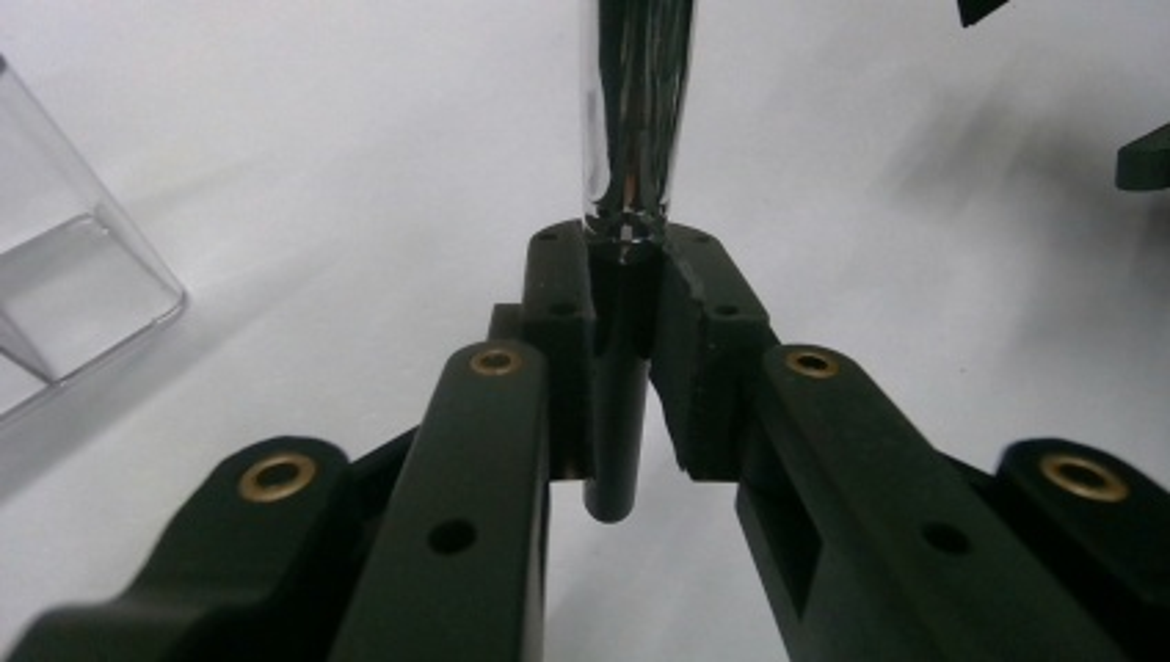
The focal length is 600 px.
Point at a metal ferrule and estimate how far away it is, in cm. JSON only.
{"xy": [636, 39], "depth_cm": 8.1}
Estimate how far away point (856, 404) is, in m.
0.070
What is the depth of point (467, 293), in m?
0.210
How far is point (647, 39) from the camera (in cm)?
8.1
